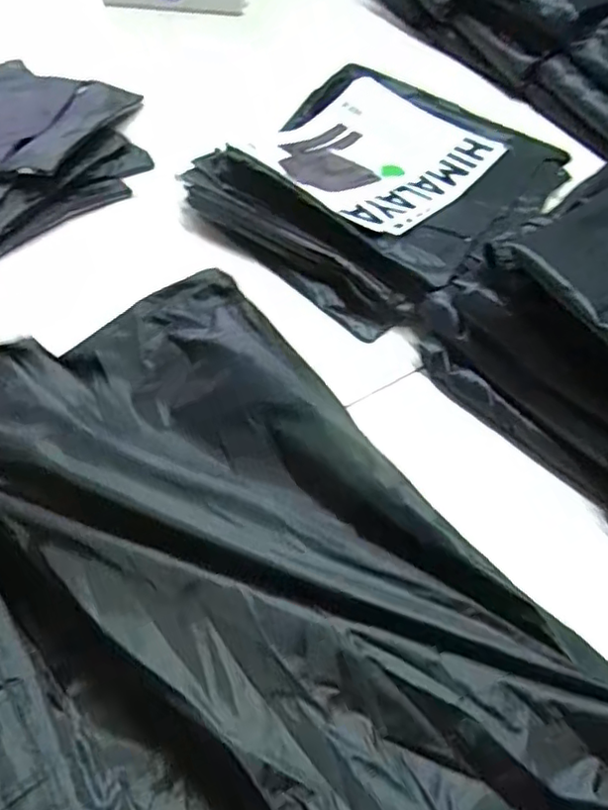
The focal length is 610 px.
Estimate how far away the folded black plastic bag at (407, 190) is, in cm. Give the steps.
Edge pixels: (325, 83), (508, 226)
Real size ≈ 27.2 cm
Apparent size = √((508 − 325)² + (226 − 83)²) = 232 px
Depth = focal length × real size / apparent size = 610 × 27.2 / 232 = 71.5 cm
